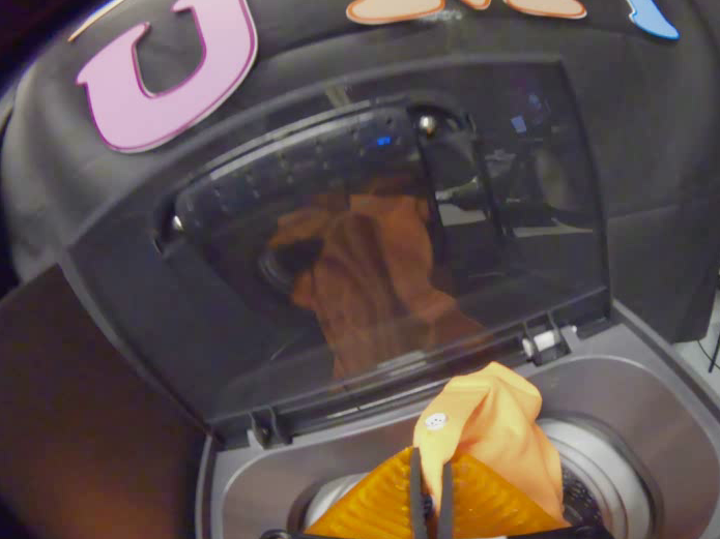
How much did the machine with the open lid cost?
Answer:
I can't tell from the photo what the machine cost.
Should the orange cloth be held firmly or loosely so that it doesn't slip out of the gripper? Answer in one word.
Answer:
Firmly
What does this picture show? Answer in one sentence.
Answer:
A gripper with orange-yellow fingers holds a light orange cloth over the opening of a grey machine, which looks like a top-loading washer, with its dark see-through lid raised and colourful cut-out shapes on the black surface behind.
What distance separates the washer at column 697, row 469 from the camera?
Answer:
3.3 inches
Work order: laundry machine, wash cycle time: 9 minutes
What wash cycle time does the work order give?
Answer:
The work order gives a wash cycle time of 9 minutes.
